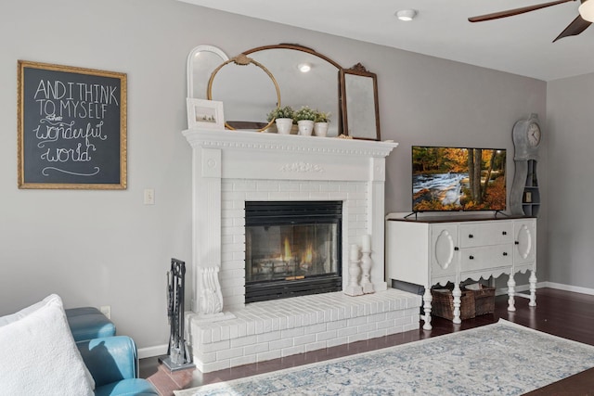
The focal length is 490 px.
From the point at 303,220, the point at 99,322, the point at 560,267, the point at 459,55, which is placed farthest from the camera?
the point at 560,267

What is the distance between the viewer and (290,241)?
408cm

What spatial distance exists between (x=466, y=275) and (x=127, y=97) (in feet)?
10.4

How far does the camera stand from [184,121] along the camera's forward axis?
3.54 m

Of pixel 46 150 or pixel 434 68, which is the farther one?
pixel 434 68

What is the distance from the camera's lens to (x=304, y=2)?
11.5 feet

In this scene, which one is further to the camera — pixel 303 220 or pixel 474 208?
pixel 474 208

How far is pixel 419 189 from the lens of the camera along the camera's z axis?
4680 millimetres

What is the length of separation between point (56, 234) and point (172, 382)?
1.17 metres

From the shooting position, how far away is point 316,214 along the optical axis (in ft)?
13.6

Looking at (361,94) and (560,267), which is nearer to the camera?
(361,94)

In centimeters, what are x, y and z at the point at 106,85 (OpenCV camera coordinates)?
(-125, -74, 325)

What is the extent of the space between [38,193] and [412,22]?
2987 mm

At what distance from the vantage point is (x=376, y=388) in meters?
2.87

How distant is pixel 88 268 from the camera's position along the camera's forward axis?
3.22 metres

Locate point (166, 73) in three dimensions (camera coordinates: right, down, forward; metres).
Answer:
(-0.91, -0.87, 3.47)

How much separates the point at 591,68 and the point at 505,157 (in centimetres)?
135

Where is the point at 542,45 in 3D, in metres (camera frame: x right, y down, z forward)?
(2.24, -1.39, 4.52)

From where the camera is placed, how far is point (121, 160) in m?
3.30

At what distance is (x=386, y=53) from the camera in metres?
4.58

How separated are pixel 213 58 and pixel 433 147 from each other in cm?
229

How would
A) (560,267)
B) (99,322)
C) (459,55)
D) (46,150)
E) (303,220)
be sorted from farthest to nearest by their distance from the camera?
(560,267)
(459,55)
(303,220)
(46,150)
(99,322)

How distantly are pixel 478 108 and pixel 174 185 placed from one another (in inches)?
136
